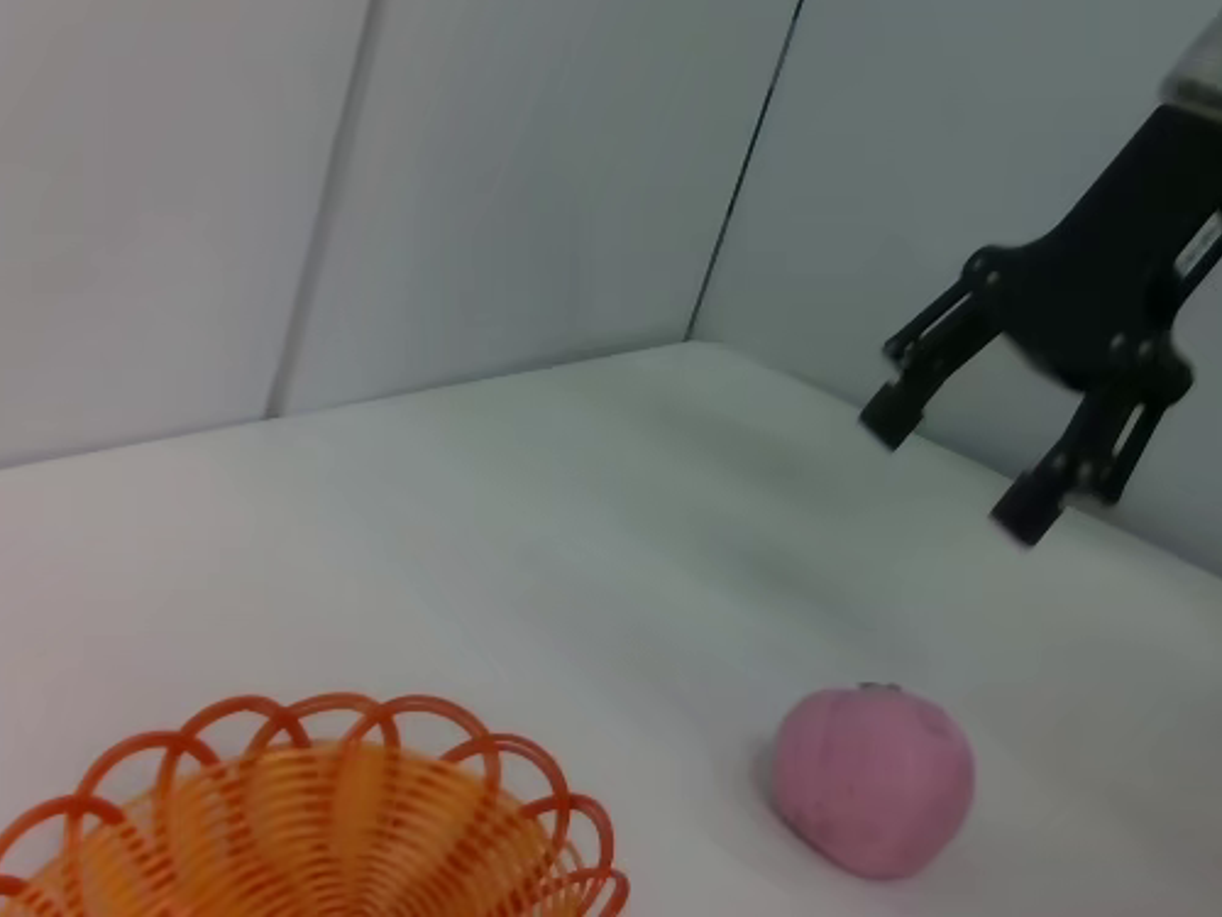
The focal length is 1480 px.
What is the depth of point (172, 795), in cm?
38.0
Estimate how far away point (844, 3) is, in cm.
93.9
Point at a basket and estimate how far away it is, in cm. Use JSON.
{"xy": [304, 825], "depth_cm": 39.0}
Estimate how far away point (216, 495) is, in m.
0.595
